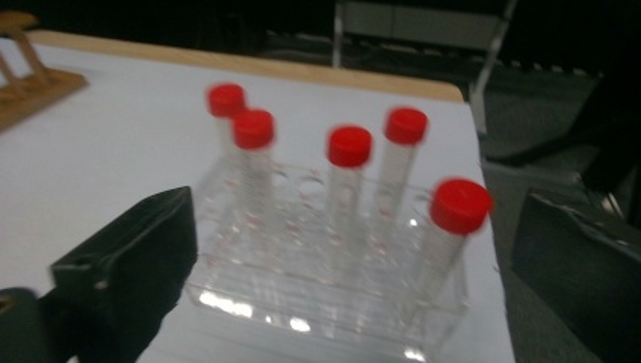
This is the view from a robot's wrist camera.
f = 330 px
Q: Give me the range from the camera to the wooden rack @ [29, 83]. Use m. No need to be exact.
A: Roughly 0.39m.
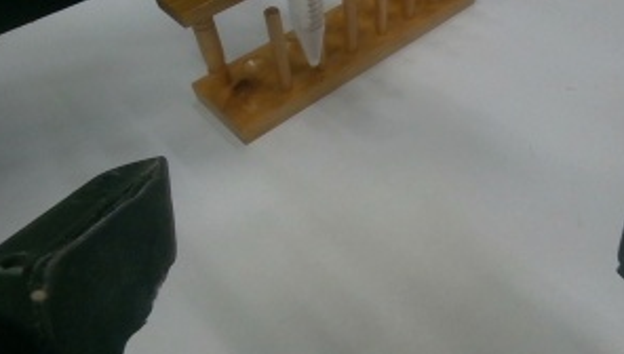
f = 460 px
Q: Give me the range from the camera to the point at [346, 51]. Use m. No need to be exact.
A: Roughly 0.33m.
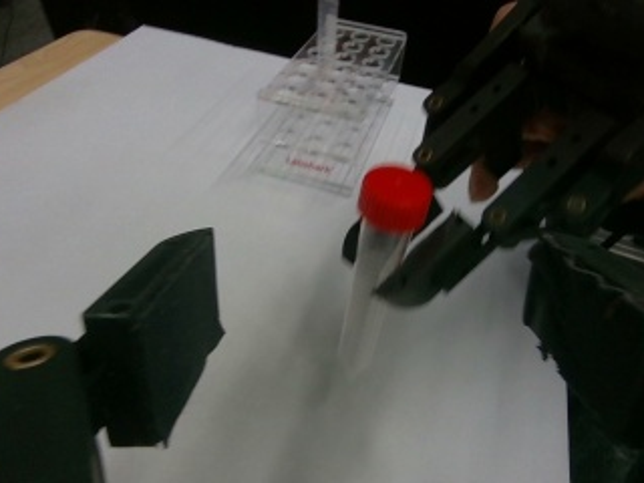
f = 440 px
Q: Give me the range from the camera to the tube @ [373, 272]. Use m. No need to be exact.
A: Roughly 0.15m.
